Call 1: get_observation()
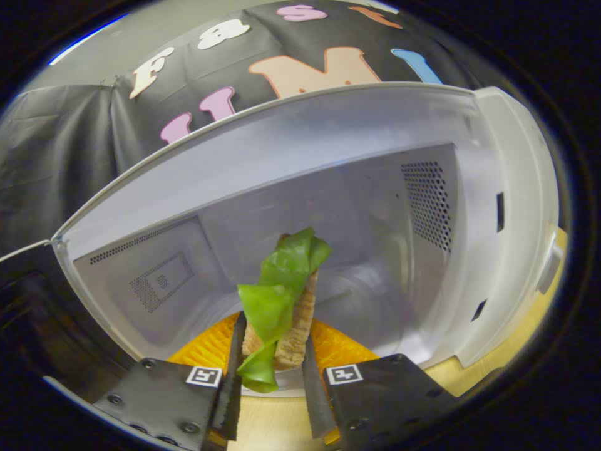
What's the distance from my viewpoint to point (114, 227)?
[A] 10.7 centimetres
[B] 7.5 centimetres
[B]
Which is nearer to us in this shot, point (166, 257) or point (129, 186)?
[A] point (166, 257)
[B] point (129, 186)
[B]
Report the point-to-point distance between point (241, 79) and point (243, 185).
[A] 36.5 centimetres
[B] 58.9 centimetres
[B]
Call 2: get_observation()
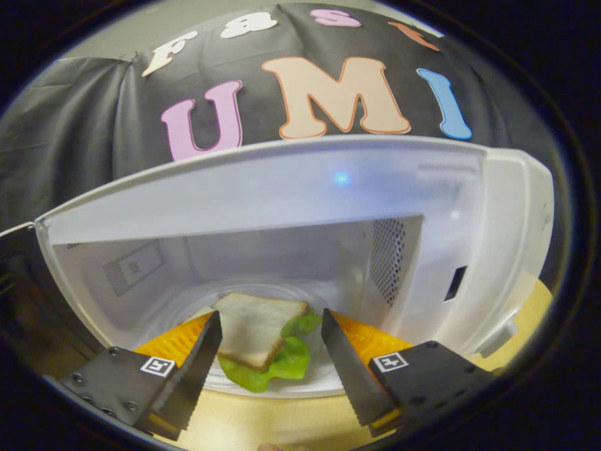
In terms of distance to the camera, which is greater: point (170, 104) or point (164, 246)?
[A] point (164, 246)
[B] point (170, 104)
[B]
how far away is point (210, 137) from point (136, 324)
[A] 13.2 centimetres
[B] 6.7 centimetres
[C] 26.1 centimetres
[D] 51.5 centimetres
[D]
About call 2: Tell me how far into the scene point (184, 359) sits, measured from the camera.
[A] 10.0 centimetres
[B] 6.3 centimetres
[B]
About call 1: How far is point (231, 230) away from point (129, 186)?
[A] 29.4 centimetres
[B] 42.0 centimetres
[A]
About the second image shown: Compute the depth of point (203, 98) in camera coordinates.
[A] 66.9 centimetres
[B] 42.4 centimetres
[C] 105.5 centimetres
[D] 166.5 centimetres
[B]
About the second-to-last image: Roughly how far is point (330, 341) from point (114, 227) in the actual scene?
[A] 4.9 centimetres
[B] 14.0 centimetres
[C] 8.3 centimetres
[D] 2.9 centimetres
[B]
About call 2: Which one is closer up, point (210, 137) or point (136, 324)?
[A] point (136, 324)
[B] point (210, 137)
[A]
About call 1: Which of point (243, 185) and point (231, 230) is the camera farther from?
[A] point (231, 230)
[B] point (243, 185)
[A]
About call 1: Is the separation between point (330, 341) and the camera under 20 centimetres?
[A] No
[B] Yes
[B]
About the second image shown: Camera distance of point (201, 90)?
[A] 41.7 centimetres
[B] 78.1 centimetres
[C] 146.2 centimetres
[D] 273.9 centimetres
[A]
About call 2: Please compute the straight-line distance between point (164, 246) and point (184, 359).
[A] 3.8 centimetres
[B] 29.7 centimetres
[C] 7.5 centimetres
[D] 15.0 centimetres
[B]
